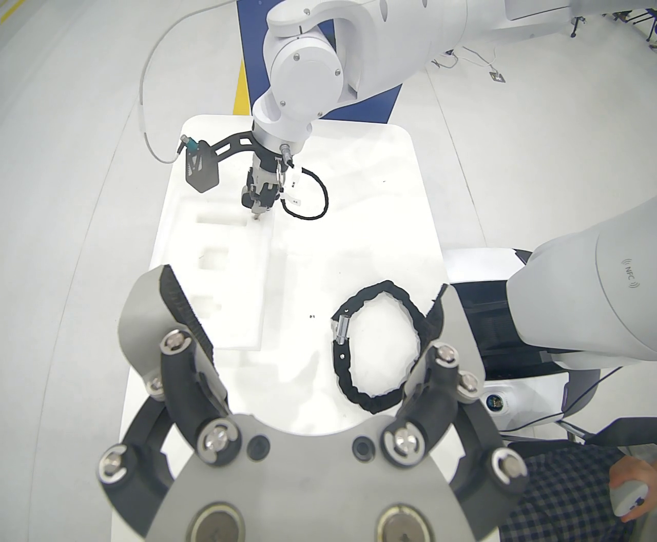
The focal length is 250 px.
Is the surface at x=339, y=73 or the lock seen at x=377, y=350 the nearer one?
I'd say the surface at x=339, y=73.

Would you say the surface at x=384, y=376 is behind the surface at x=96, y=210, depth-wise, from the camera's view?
nope

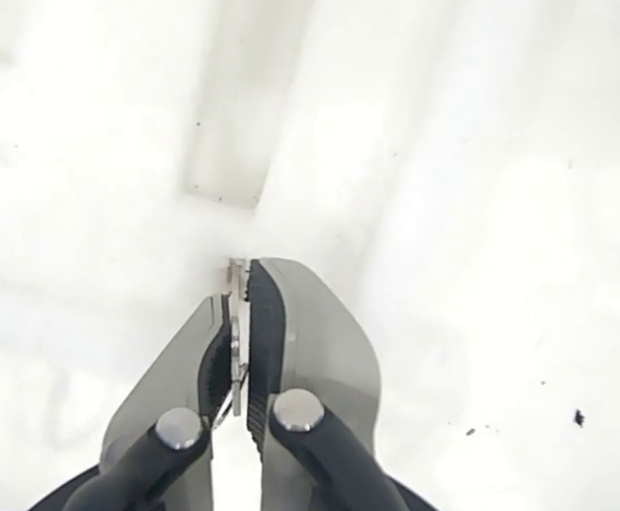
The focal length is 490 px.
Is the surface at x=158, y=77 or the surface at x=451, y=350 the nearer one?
I'd say the surface at x=158, y=77.

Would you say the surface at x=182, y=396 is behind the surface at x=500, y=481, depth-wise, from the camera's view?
nope

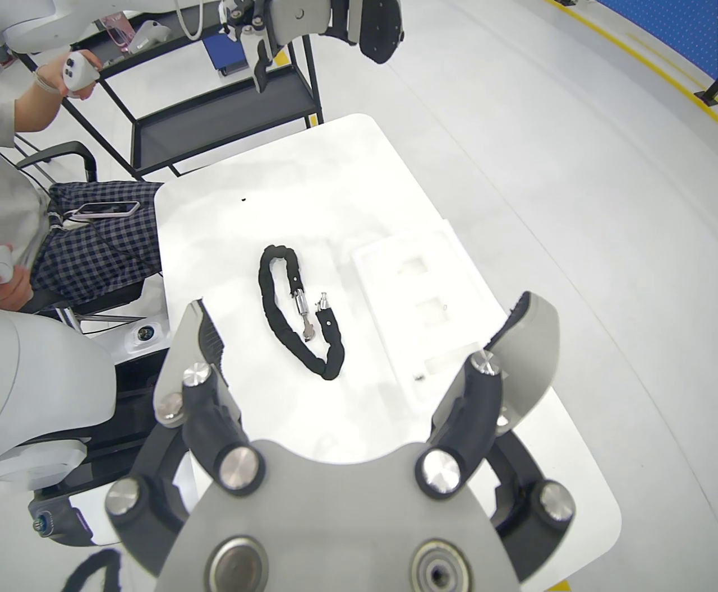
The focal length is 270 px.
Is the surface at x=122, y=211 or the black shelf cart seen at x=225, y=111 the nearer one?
I'd say the surface at x=122, y=211.

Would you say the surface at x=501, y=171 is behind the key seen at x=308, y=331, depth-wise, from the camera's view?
yep

